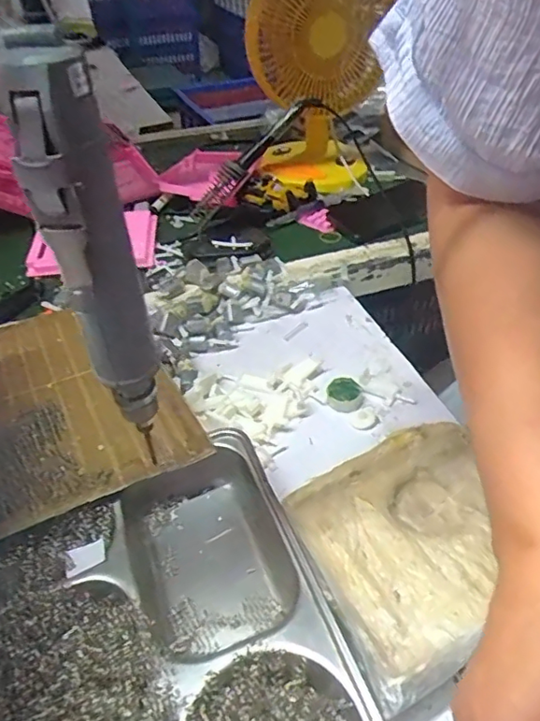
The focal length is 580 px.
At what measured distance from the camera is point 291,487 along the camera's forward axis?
0.501 m

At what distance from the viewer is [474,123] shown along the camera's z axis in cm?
27.7

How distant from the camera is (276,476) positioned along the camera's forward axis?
502mm

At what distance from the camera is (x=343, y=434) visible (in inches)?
20.82

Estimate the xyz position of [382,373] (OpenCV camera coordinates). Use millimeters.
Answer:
(114, 13, 587)

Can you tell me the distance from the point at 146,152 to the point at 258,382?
68.1 cm

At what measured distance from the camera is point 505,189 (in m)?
0.316

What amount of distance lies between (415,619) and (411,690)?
0.045 m

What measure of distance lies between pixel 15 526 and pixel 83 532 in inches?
1.82

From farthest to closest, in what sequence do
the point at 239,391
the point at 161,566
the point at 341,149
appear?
the point at 341,149, the point at 239,391, the point at 161,566

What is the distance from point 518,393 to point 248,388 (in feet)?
1.039

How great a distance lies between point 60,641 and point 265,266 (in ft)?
1.530

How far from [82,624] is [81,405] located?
0.689 ft

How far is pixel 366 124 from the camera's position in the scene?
3.478 ft

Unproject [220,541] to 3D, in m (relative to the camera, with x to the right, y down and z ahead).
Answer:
(-0.038, 0.137, 0.444)

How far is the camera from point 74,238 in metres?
0.236

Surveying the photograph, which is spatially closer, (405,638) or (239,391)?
(405,638)

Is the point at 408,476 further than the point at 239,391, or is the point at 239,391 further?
the point at 239,391

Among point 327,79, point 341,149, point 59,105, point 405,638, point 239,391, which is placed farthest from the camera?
point 341,149

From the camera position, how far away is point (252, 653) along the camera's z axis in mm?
347

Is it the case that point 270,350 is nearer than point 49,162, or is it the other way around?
point 49,162

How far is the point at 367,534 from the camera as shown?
0.420 m

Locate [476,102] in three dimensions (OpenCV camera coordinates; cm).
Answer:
(9.9, -12.3, 27.3)
